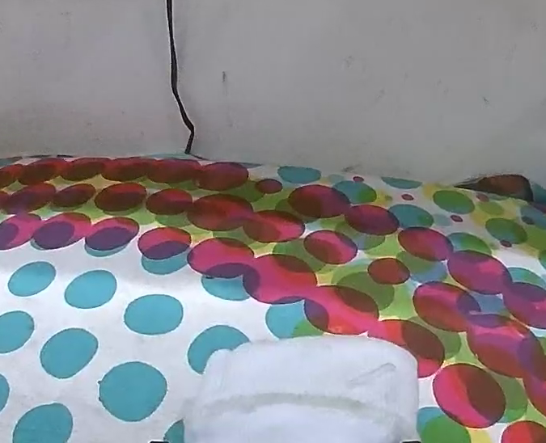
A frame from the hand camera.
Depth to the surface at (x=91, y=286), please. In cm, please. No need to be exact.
20
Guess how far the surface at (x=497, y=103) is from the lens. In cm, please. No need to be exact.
26
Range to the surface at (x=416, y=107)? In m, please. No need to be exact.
0.27
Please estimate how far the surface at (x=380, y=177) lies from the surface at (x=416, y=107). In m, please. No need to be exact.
0.05
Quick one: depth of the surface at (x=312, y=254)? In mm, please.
223
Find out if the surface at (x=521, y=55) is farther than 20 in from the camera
No
